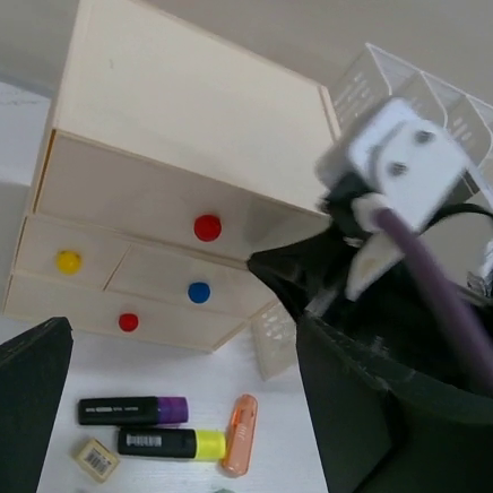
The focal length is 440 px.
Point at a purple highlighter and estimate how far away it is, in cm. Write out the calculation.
Position in the image: (150, 409)
Edge pixels: (78, 411), (188, 411)
Apparent size = 188 − 78 = 110 px
Physical size ≈ 10.5 cm
Distance from the camera = focal length × physical size ÷ apparent size = 440 × 10.5 ÷ 110 = 42.0 cm
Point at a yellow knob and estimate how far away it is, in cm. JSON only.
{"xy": [67, 259], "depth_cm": 32.9}
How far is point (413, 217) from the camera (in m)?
0.165
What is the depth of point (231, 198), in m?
0.285
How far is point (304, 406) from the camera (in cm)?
51.5
